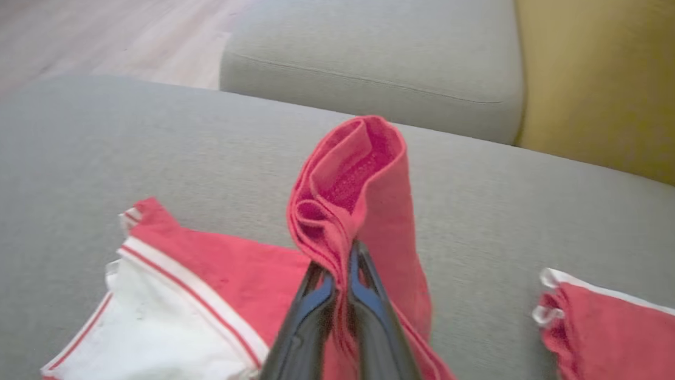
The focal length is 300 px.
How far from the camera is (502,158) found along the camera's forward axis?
0.34 metres

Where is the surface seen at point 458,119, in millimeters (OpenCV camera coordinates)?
(195, -113, 500)

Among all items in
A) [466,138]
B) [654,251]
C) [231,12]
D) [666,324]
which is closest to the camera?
[666,324]

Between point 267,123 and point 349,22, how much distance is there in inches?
13.74

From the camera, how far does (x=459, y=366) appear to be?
20.6 cm

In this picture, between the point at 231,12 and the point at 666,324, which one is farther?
the point at 231,12

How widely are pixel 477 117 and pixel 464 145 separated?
0.17 meters

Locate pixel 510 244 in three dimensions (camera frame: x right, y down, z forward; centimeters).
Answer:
(15.4, 4.8, 26.2)

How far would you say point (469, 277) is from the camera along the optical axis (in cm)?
24.5

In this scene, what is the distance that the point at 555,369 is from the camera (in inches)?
7.80

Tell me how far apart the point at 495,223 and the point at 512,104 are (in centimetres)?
29.1

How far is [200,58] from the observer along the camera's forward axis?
1314 millimetres

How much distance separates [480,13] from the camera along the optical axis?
23.15 inches

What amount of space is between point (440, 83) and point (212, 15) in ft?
4.91

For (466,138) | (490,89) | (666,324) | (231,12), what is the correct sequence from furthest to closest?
(231,12), (490,89), (466,138), (666,324)

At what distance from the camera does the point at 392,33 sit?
0.56 m

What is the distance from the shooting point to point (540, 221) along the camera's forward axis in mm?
276

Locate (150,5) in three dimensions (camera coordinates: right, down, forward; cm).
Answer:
(-103.6, -101.7, 173.6)

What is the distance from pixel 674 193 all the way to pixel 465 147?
21.9cm

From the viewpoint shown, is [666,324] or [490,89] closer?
[666,324]

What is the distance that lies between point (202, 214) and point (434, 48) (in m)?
0.46

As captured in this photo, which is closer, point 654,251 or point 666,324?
point 666,324

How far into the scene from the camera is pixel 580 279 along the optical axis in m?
0.24
